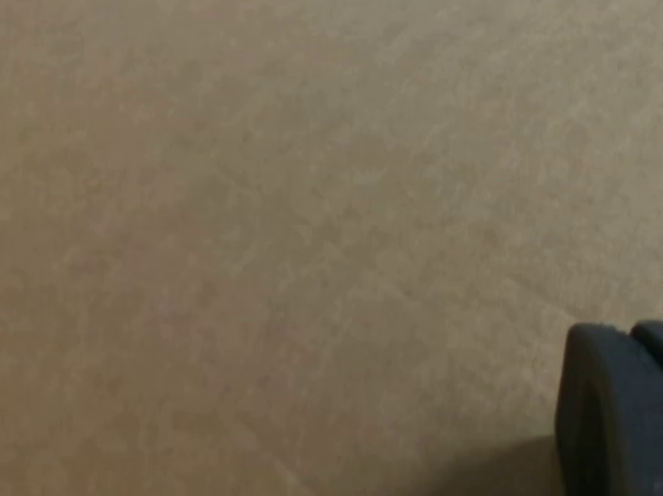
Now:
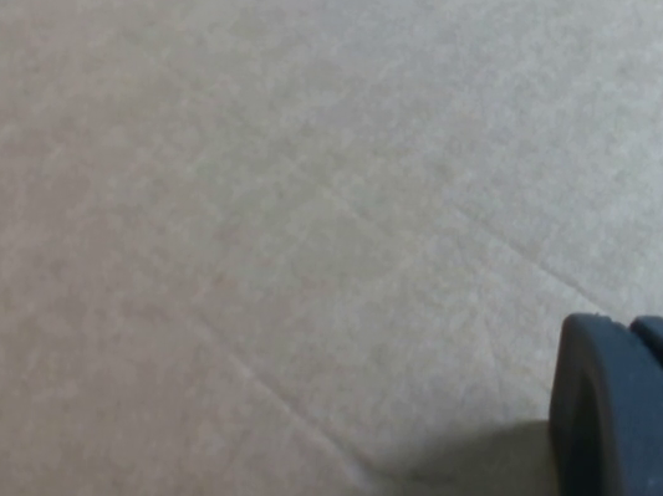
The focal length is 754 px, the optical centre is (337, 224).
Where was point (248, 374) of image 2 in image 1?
[293, 482]
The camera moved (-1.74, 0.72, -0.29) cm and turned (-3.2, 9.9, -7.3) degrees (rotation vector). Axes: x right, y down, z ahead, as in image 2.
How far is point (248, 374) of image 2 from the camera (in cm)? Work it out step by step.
Same point in image 1: (293, 482)
Lens distortion: small
With the camera's turn undone = (293, 482) rotated by (3.2, -9.9, 7.3) degrees = (131, 426)
Shift in x = 131 - 248 = -117 px
Pixels from centre = 131 - 337 = -206 px
Depth = (focal length * move right - pixels from centre * move ahead) / shift = (754 * (-1.74) - (-206) * (-0.29)) / (-117) = (-1311.96 - 59.74) / (-117) = -1371.7 / (-117) = 11.7 cm
